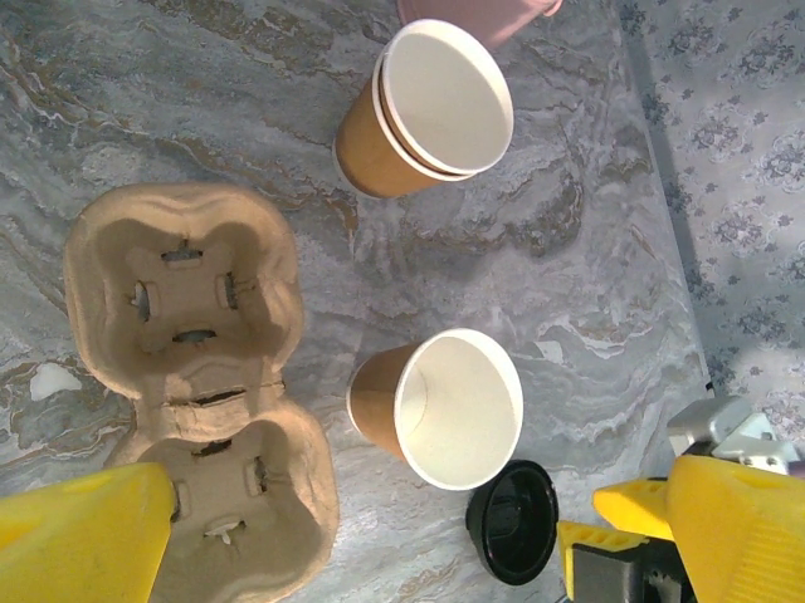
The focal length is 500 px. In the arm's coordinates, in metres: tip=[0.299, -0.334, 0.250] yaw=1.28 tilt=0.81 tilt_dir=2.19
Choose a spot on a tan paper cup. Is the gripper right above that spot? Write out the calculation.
Tan paper cup: at (437, 402)
Where the gripper would land: (224, 424)
Error right in the image ≈ 0.153 m
Error up in the image ≈ 0.007 m
Image right, in the arm's axes = (cos(yaw), sin(yaw)) = (cos(1.28), sin(1.28)) = (0.287, 0.958)
Image up, in the arm's axes = (-sin(yaw), cos(yaw)) = (-0.958, 0.287)
Move = error right * image right + error up * image up = 0.153 * (0.287, 0.958) + 0.007 * (-0.958, 0.287) = (0.037, 0.149) m
New position = tip + move = (0.299, -0.334) + (0.037, 0.149) = (0.336, -0.185) m
Distance to move = sqrt(0.037^2 + 0.149^2) = 0.154 m
Lined up (within 0.02 m)? 0.154 >= 0.02, so no
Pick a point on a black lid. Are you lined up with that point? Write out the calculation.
Black lid: at (512, 511)
Where the gripper would land: (224, 424)
Error right in the image ≈ 0.238 m
Error up in the image ≈ -0.082 m
Image right, in the arm's axes = (cos(yaw), sin(yaw)) = (cos(1.28), sin(1.28)) = (0.287, 0.958)
Image up, in the arm's axes = (-sin(yaw), cos(yaw)) = (-0.958, 0.287)
Move = error right * image right + error up * image up = 0.238 * (0.287, 0.958) + (-0.082) * (-0.958, 0.287) = (0.147, 0.204) m
New position = tip + move = (0.299, -0.334) + (0.147, 0.204) = (0.446, -0.130) m
Distance to move = sqrt(0.147^2 + 0.204^2) = 0.251 m
Lined up (within 0.02 m)? 0.251 >= 0.02, so no
